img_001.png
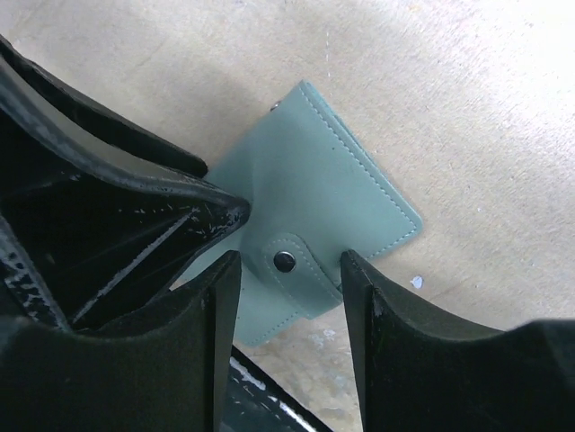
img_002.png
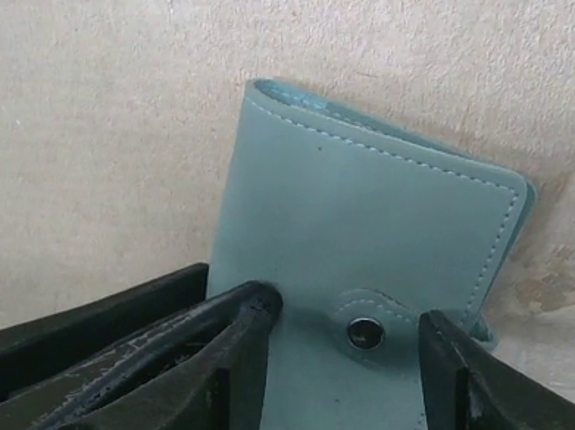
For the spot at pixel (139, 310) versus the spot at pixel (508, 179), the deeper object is the spot at pixel (139, 310).
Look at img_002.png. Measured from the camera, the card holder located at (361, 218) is 14.8 centimeters away.
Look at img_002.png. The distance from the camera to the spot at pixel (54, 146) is 19.5 centimeters.
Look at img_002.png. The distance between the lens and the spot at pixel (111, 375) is 12.9 centimeters.
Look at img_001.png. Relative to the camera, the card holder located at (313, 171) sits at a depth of 14.9 centimeters.
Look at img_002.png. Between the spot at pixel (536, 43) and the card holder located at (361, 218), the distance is 5.8 centimeters.
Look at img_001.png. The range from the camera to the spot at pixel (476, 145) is 13.4 centimeters.
